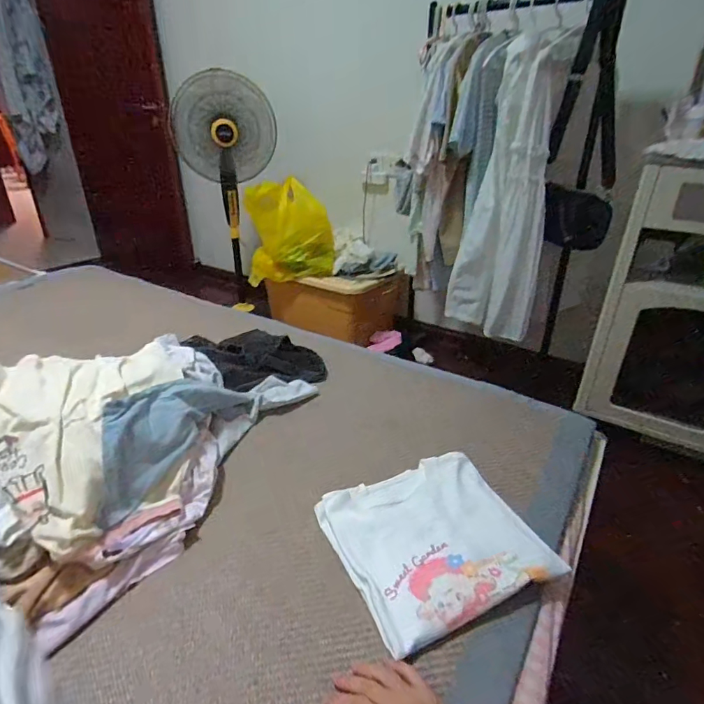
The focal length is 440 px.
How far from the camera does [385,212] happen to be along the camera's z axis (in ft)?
7.109

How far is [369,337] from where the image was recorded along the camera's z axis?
2.076m

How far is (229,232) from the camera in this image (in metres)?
2.444

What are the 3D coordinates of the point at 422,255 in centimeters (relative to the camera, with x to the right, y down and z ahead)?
(27.1, -37.0, 169.6)

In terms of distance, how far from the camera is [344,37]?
189.3 cm

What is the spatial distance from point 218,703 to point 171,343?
684 millimetres

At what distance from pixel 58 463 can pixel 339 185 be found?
192.5 cm

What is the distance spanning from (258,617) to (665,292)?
1.272 m

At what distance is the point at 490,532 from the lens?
0.629 meters

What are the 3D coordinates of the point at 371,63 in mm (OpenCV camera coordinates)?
(85, -1237, 1901)

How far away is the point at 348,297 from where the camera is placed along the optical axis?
6.636ft

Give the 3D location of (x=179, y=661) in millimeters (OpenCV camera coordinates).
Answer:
(-193, 345, 494)

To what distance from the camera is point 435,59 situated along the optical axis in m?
1.496

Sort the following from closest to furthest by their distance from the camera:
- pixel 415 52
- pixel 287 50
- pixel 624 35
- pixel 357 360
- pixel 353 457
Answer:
pixel 353 457 < pixel 357 360 < pixel 624 35 < pixel 415 52 < pixel 287 50

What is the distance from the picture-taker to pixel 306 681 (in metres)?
0.474

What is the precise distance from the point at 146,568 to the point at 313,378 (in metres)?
0.509

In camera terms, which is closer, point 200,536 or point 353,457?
point 200,536

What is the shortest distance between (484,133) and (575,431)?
3.426ft

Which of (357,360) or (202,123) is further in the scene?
(202,123)

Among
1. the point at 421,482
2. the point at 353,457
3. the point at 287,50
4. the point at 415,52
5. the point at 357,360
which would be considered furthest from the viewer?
the point at 287,50

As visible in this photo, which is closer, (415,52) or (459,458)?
(459,458)

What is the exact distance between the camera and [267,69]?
2075 mm

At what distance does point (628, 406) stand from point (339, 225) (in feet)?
5.068
